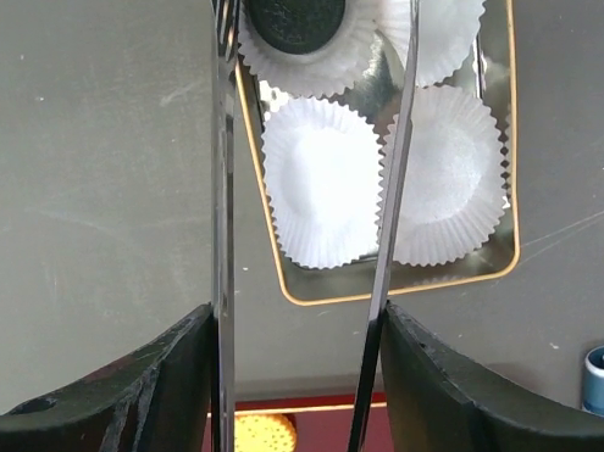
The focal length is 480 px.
the gold-rimmed tin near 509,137 fingertip range - 13.3 cm
the black-brown cookie near 297,3 fingertip range - 15.2 cm
the orange cookie near 265,441 fingertip range - 19.1 cm
